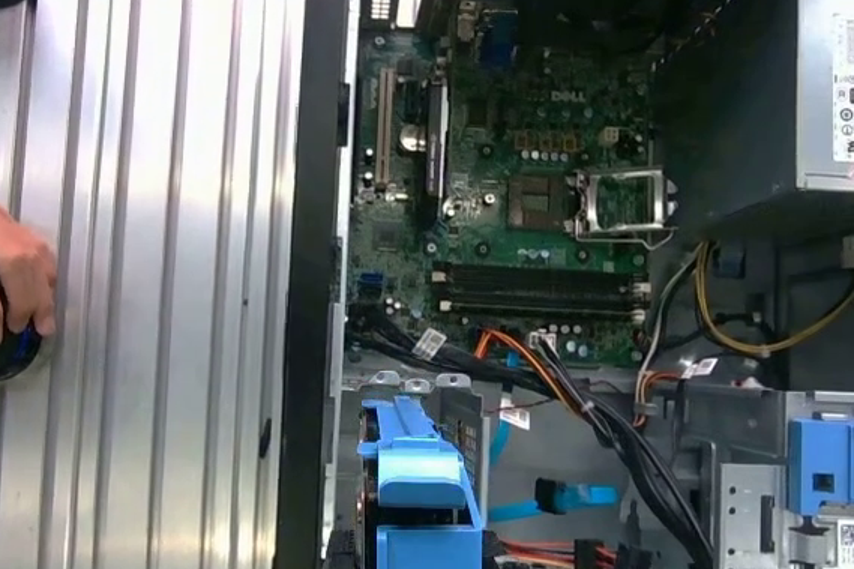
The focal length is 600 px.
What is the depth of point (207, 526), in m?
0.442
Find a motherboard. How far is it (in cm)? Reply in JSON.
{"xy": [509, 210], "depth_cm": 43.9}
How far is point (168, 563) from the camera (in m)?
0.439
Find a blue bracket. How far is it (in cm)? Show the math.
Location: (428, 563)
Opposite edges: (378, 534), (482, 526)
Size in the image = √((482 - 378)² + (534 - 526)²) = 104 px
Physical size ≈ 2.0 cm
Distance from the camera = focal length × physical size / size in the image = 600 × 2.0 / 104 = 11.5 cm
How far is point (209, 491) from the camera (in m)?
0.444
